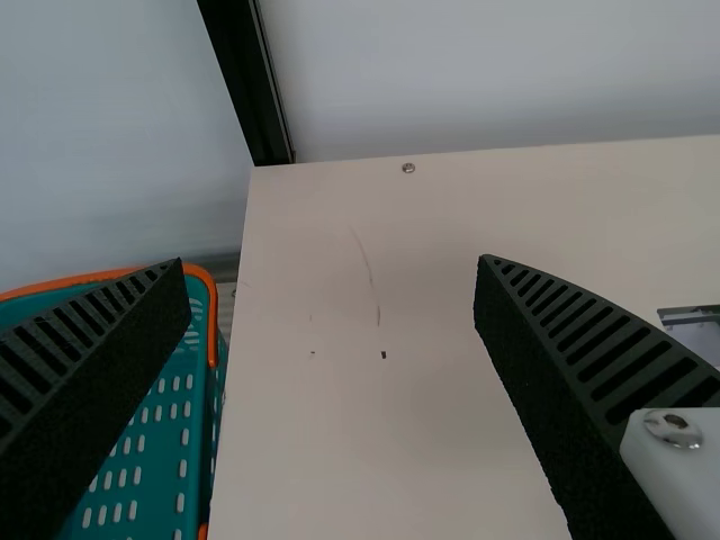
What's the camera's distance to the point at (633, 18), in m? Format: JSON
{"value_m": 0.415}
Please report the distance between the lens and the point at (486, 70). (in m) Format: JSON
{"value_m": 0.450}
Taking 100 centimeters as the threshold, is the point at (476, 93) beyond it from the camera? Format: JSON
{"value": false}
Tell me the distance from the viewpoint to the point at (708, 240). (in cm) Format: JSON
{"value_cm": 39.9}
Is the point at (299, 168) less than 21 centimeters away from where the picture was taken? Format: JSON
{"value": false}
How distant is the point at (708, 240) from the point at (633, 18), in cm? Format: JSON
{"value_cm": 22.1}
